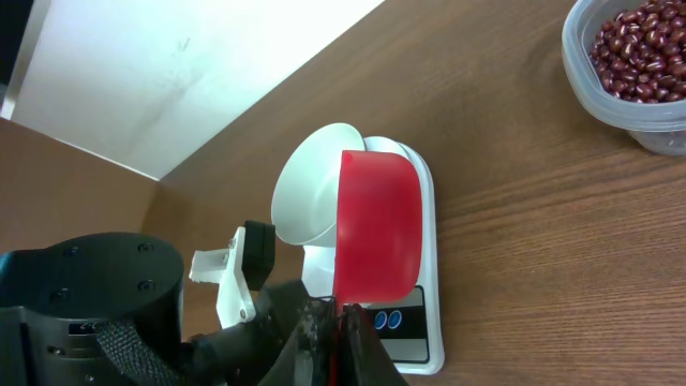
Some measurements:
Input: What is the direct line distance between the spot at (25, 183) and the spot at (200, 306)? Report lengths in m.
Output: roughly 0.637 metres
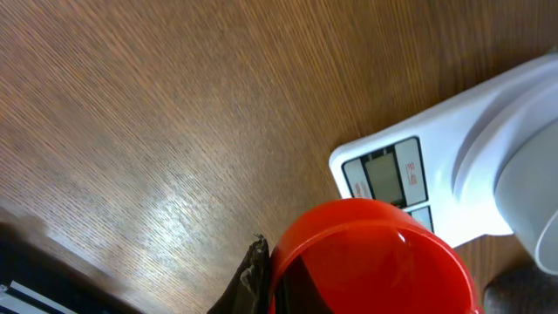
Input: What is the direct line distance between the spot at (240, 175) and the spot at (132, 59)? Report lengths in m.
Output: roughly 0.100 metres
